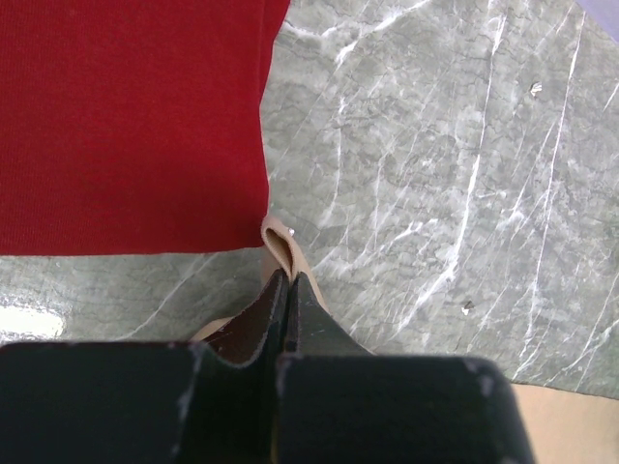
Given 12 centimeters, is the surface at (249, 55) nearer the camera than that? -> no
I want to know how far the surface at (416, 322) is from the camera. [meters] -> around 0.295 meters
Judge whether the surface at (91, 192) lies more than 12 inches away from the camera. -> no
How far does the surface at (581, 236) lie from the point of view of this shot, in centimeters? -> around 37.8 centimeters
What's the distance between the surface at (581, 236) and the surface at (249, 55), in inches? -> around 14.9 inches
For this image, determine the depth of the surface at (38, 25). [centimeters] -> around 12.3 centimeters
